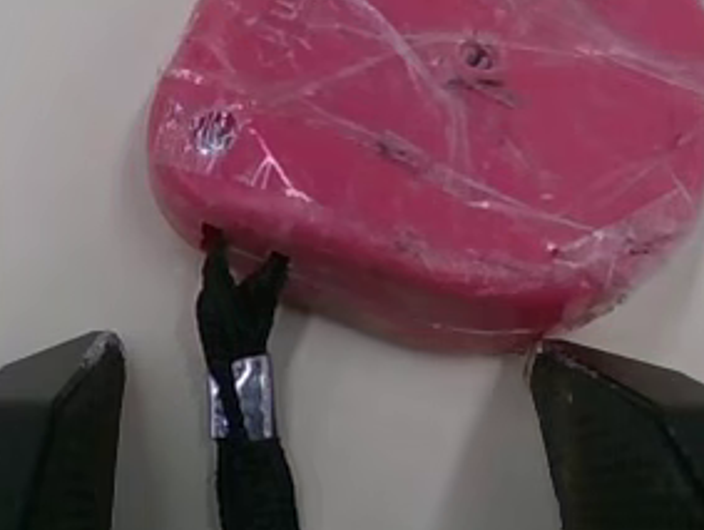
In this image, the depth of the pink tape measure at x=441, y=167 is roughly 4.0 inches.
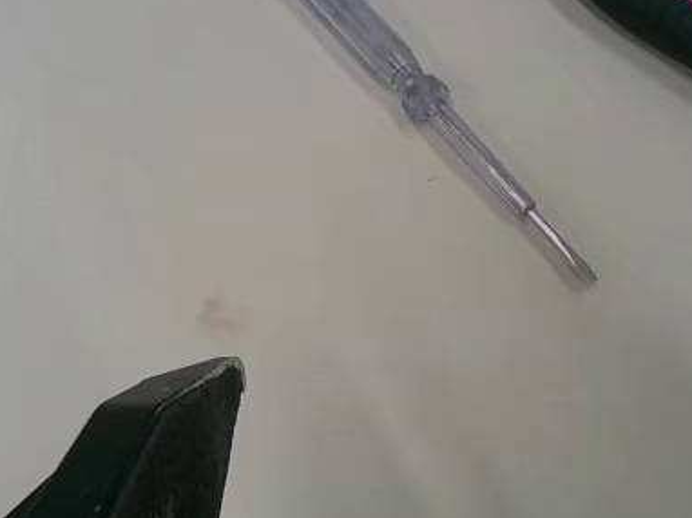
In this image, the depth of the tester screwdriver at x=428, y=100 is roughly 7.6 inches.
